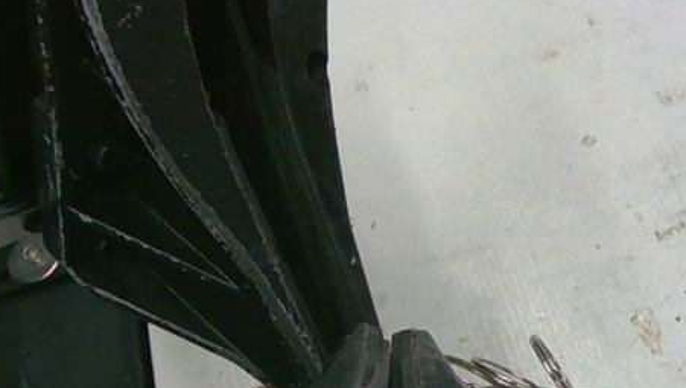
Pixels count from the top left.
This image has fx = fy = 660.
What distance separates the surface at (235,276) from the camera, in cm? Answer: approx. 15.6cm
Estimate the distance between the camera and the surface at (303,340). Give it in cm. Answer: approx. 15.2cm
camera to the surface at (215,195) distance pls
Give it in cm. Answer: approx. 14.4cm
From this vantage point, how far off is the surface at (680,303), in cm? Answer: approx. 27.9cm
